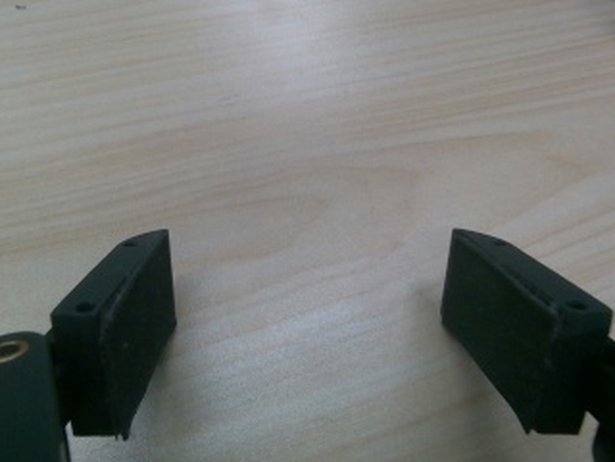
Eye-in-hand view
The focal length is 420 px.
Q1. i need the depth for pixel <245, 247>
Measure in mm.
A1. ~115 millimeters

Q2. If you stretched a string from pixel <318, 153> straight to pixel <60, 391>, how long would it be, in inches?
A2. ~3.8 inches

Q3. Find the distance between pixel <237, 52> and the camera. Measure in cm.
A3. ~15.6 centimeters

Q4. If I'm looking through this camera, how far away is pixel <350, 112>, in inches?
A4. ~5.7 inches

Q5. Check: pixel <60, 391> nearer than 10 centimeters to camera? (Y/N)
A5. Y

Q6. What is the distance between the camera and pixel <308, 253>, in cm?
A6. ~11.6 centimeters

